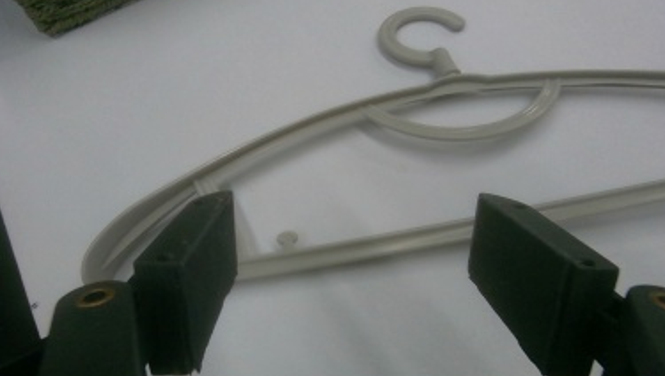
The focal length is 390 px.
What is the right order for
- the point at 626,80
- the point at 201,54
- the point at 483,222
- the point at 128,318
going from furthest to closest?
the point at 201,54 → the point at 626,80 → the point at 483,222 → the point at 128,318

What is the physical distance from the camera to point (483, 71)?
25.7cm

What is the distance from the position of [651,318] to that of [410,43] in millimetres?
248

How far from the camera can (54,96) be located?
261mm

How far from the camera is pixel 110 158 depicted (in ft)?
0.75

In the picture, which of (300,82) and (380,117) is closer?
(380,117)

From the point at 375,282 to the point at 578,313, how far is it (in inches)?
4.70

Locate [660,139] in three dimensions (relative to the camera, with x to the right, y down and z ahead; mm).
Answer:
(184, -27, 222)

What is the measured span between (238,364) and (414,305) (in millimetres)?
83

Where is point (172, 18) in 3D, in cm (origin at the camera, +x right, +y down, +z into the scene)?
(-12.8, -13.5, 30.3)

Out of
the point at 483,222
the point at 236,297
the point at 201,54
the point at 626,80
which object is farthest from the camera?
the point at 201,54

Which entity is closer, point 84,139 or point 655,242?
point 655,242

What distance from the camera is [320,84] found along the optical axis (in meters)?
0.26

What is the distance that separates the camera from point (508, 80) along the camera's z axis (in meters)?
0.24

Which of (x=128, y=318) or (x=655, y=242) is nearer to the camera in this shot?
(x=128, y=318)

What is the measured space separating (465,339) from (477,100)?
0.15 m

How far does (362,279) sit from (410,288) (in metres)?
0.02

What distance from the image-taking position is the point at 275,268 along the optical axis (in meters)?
0.18

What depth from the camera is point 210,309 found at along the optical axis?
0.263ft

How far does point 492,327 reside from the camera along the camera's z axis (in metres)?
0.17

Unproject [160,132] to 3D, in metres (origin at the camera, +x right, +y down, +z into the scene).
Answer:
(-0.109, -0.035, 0.240)

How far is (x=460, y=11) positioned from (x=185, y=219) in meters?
0.28

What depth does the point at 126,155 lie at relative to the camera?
0.759 feet
